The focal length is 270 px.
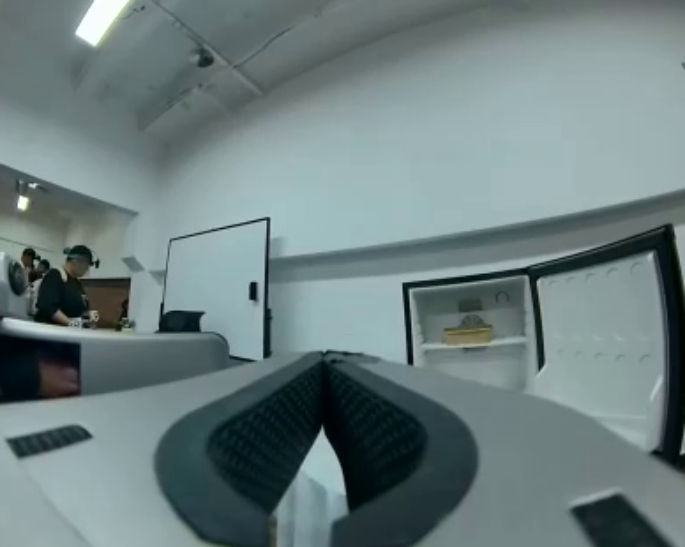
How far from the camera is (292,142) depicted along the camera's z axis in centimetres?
181.8

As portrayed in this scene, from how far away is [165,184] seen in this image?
2.661 meters

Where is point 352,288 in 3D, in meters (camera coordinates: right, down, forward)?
(0.060, 0.093, 1.646)

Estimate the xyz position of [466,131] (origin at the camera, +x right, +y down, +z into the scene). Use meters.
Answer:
(0.710, -0.760, 1.276)

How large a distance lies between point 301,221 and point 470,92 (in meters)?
1.336

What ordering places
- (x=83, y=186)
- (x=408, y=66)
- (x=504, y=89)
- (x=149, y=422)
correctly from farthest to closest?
(x=83, y=186) → (x=408, y=66) → (x=504, y=89) → (x=149, y=422)

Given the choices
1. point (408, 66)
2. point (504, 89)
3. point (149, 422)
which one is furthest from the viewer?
point (408, 66)

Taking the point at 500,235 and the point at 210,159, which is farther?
the point at 210,159

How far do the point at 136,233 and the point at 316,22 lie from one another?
2.814 meters

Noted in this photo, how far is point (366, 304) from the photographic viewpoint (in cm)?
159.7

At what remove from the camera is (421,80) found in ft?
4.605

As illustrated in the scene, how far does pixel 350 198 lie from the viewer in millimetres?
1560

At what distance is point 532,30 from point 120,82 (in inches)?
147.04

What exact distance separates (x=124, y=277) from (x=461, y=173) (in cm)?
377.9

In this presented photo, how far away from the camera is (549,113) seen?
106.9 cm

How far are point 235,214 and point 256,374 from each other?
2140mm

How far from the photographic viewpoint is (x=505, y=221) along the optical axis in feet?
3.885

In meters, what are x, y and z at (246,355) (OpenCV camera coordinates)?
(-0.583, 0.522, 1.596)

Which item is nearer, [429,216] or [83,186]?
[429,216]

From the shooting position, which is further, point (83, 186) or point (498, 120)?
point (83, 186)

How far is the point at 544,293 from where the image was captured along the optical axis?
0.645 meters

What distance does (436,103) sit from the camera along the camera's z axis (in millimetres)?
1354

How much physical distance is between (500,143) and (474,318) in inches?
36.57
